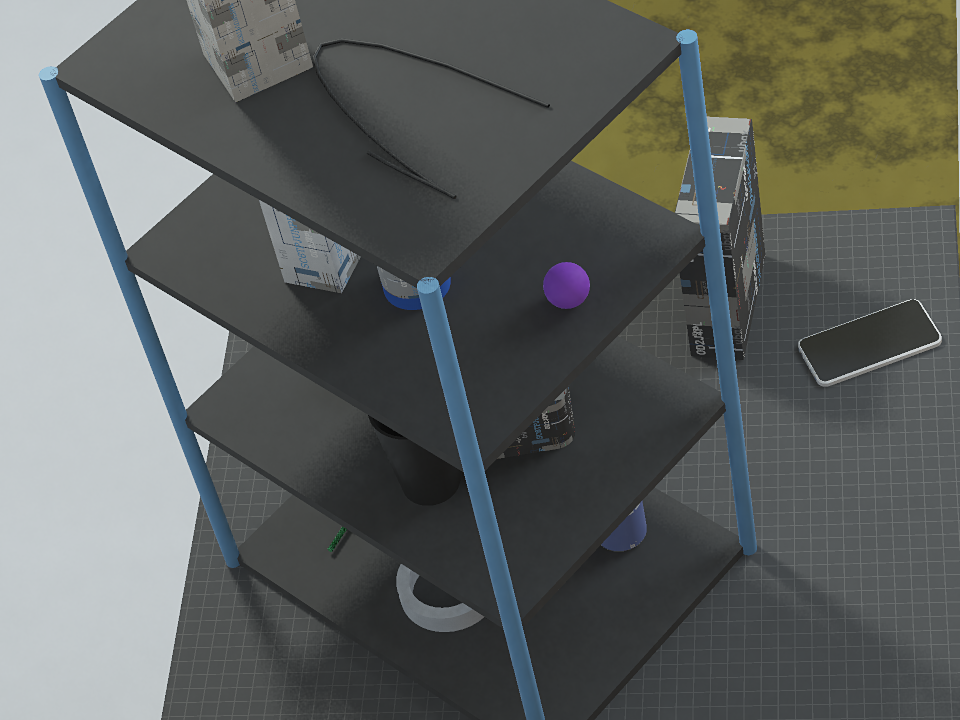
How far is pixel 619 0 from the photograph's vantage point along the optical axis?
289.5cm

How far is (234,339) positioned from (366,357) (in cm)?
70.3

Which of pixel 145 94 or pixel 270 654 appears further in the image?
pixel 270 654

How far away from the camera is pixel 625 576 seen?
8.534ft

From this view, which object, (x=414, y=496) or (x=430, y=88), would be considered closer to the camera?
(x=430, y=88)

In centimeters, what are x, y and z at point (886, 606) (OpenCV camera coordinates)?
(39.9, 24.2, 254.6)

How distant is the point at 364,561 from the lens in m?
2.66

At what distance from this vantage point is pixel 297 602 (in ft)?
8.71

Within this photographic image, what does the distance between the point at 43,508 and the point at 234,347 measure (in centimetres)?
104.8

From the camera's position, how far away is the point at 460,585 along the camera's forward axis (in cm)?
234.0

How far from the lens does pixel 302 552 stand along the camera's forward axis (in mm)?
2681

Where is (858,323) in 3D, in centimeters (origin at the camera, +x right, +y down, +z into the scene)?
(40.4, -3.9, 277.2)

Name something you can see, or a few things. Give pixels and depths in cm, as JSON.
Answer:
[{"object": "phone", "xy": [869, 342], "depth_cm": 275.3}, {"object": "box", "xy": [734, 233], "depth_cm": 265.2}]

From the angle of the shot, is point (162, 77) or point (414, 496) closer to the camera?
point (162, 77)

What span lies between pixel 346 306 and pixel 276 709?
509 millimetres

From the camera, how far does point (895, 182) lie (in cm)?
308.6

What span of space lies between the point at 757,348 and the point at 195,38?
85.1 cm

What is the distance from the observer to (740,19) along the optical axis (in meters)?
2.90
